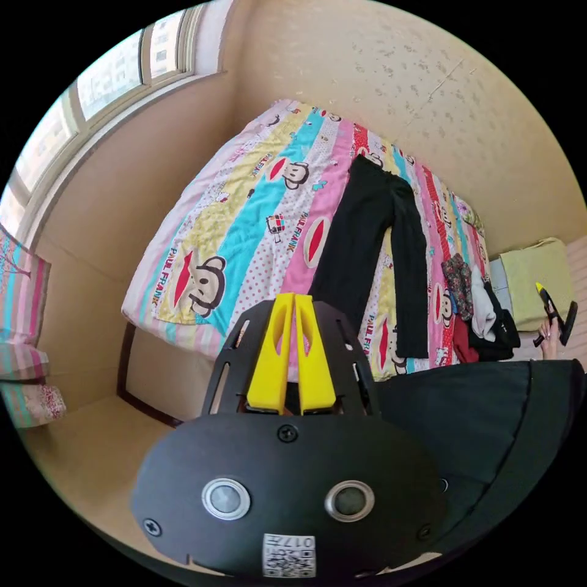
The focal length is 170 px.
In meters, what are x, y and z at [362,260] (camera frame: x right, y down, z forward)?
(0.250, -0.139, 0.616)

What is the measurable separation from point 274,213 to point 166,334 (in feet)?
1.808

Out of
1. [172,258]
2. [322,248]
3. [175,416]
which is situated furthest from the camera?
[175,416]

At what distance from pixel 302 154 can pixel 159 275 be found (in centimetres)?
85.8

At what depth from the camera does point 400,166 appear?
35.61 inches

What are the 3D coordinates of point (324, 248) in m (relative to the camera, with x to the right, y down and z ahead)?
(0.099, -0.175, 0.597)

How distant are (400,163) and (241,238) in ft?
4.339

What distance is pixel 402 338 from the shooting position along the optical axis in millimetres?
598

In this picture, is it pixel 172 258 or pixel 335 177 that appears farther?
pixel 335 177

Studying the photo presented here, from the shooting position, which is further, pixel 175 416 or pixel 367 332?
pixel 175 416

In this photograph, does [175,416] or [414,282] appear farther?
[175,416]

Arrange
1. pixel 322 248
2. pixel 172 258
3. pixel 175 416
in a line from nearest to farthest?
pixel 172 258
pixel 322 248
pixel 175 416

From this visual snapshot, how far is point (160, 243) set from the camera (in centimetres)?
46.3

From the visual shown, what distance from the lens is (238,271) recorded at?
1.709 feet

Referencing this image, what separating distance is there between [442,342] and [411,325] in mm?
276

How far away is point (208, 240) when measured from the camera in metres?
0.513

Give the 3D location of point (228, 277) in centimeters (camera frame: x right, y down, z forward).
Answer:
(-21.1, -6.3, 51.0)

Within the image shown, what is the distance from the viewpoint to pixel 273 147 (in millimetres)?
665

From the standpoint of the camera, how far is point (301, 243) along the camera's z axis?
1.929 feet

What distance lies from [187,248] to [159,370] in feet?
3.544

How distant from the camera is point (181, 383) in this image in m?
0.989

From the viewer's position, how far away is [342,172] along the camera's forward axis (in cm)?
72.7

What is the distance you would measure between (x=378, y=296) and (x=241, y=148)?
3.003 feet
